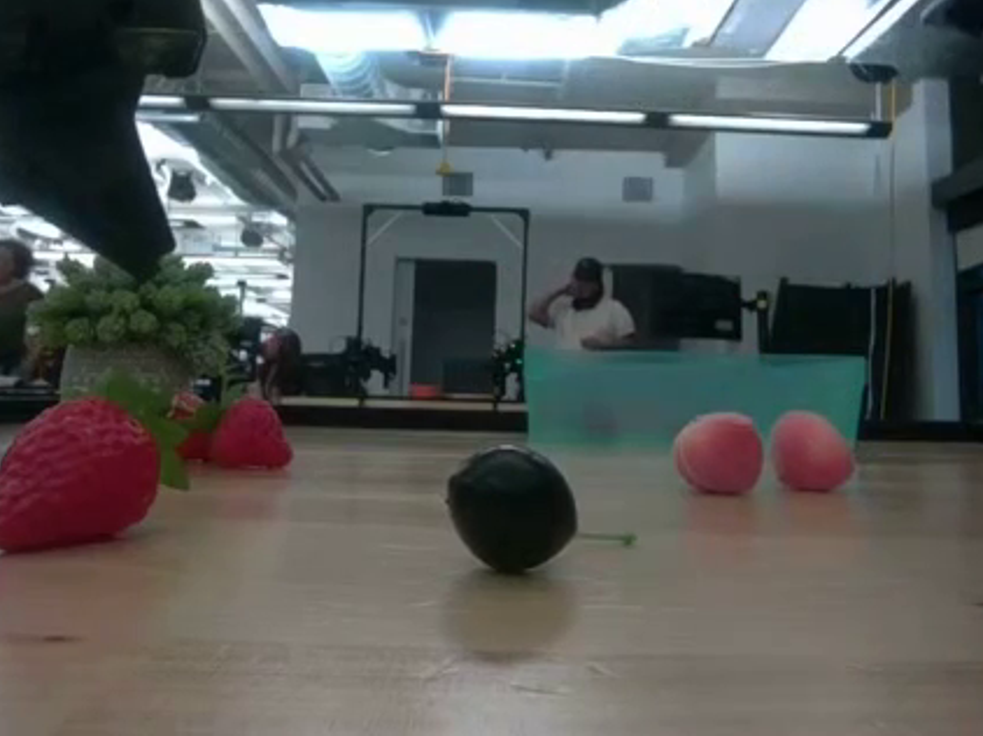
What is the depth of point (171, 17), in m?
0.352
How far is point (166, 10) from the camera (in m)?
0.352
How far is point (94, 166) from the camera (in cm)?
31.5
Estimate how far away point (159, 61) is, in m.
0.380
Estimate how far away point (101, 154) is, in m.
0.318
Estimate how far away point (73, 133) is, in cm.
31.4
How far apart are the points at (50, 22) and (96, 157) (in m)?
0.068
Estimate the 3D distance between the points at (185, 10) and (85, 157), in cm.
9.2
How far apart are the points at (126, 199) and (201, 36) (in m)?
0.094
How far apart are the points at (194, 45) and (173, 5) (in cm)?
2.3
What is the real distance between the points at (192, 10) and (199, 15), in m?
0.004
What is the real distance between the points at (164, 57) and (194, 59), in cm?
1.5
